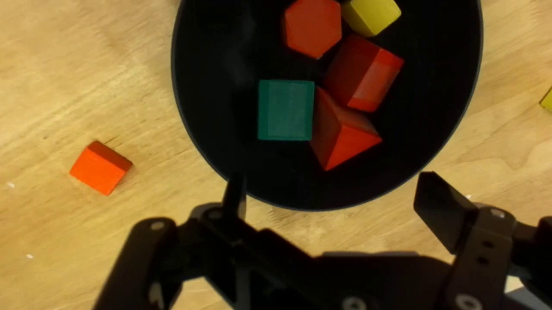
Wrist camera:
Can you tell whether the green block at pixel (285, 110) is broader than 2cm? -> yep
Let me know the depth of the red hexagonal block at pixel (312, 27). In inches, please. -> The red hexagonal block at pixel (312, 27) sits about 8in away.
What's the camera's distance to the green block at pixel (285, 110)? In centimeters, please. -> Close to 21cm.
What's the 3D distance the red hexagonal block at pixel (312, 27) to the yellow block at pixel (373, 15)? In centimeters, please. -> ~4cm
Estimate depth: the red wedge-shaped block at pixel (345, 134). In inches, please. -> Estimated at 8in.
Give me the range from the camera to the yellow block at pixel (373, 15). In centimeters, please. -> Estimated at 20cm.
